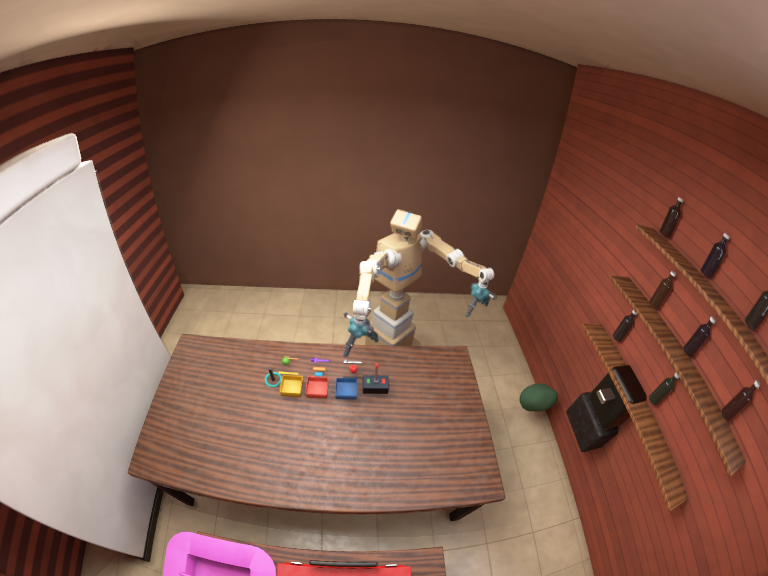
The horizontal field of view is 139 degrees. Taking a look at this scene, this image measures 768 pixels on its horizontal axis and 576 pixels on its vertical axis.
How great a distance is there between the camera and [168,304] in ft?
10.15

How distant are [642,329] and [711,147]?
124.5 cm

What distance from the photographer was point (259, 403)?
1738 millimetres

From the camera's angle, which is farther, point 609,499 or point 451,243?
point 451,243

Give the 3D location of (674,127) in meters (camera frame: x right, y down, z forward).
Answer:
(1.800, -0.995, 1.193)

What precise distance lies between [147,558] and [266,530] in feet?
3.33

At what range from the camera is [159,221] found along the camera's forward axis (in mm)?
2798

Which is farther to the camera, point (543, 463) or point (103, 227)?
point (543, 463)

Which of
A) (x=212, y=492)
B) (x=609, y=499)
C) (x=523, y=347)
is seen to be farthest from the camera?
(x=523, y=347)

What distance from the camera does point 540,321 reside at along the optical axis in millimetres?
2950

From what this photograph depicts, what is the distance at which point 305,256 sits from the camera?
3.50 metres

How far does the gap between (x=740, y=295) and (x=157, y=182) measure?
4836 mm

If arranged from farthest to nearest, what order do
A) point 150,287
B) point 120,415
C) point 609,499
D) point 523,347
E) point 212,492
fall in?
1. point 523,347
2. point 150,287
3. point 609,499
4. point 120,415
5. point 212,492

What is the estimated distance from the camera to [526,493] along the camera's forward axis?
203.6 centimetres

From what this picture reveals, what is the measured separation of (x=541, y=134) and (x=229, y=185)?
3.23m

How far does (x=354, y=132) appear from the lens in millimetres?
2666

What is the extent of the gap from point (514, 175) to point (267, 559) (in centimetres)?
366.9

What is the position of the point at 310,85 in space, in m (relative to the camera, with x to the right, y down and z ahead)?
(-0.647, -1.781, 2.352)

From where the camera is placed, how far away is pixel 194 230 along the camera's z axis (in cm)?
317.5

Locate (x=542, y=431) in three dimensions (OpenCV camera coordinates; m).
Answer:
(1.478, 1.338, 2.499)

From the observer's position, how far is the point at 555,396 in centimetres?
232.0

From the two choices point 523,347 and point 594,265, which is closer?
point 594,265

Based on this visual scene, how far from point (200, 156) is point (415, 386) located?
2922 millimetres
